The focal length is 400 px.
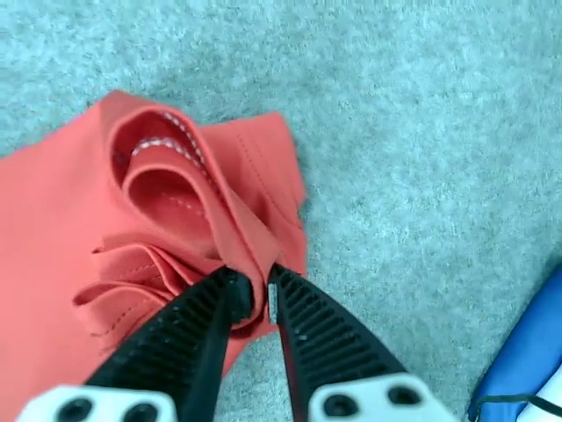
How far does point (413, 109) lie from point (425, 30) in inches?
1.97

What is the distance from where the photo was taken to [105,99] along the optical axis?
7.55 inches

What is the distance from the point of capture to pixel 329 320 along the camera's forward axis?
0.326 ft

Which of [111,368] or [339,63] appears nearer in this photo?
[111,368]

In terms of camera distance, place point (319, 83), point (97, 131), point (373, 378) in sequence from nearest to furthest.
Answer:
point (373, 378) → point (97, 131) → point (319, 83)

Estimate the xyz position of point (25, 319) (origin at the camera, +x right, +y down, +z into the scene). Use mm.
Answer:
(-114, 53, 187)

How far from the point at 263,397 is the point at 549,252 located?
0.692 feet

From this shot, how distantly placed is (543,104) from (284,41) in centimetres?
18.2

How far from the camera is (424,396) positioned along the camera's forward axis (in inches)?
2.95

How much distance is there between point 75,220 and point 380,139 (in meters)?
0.17

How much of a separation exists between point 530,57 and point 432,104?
0.08 meters

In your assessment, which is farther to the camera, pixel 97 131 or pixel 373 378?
pixel 97 131

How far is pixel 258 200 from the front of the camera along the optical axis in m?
0.19

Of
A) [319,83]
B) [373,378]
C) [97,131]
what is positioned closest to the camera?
[373,378]

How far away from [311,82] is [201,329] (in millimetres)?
170

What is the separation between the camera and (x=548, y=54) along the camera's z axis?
0.27 m

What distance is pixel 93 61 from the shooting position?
203 millimetres

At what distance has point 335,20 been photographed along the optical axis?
233 millimetres

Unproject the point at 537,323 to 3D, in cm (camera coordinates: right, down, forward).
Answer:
(16.9, 7.4, 25.3)

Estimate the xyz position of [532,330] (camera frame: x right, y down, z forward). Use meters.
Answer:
(0.166, 0.078, 0.253)

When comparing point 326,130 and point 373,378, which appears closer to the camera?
point 373,378

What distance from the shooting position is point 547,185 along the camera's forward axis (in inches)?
10.60

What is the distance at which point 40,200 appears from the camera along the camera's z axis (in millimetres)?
186
